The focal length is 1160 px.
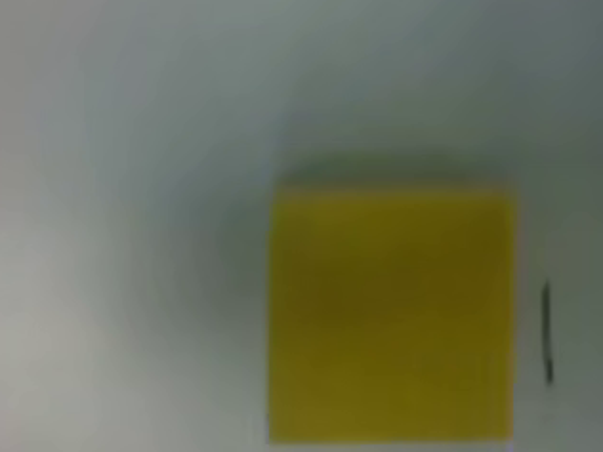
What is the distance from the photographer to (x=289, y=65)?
0.209 meters

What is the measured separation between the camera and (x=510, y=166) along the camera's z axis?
0.688 ft

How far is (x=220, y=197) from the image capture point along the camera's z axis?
210 millimetres

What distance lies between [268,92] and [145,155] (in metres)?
0.024

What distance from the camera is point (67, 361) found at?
21.2 cm

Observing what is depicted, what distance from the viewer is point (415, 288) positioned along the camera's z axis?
18.0 cm

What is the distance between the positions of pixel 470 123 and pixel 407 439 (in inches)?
2.44

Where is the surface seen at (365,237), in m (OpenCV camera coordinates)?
(0.010, 0.002, 0.181)

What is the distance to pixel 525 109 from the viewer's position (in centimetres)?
20.9

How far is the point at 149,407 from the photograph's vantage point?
0.698 ft

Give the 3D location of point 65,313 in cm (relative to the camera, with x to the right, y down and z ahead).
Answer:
(-4.2, 1.6, 21.1)

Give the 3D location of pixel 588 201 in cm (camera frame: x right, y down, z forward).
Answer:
(5.3, -0.5, 21.0)

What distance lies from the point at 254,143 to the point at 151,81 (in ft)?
0.070

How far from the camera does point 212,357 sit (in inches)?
8.35

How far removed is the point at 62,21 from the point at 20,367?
0.201ft

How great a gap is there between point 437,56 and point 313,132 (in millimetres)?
26

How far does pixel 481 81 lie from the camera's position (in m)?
0.209

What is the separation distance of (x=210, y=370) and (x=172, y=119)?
0.150ft
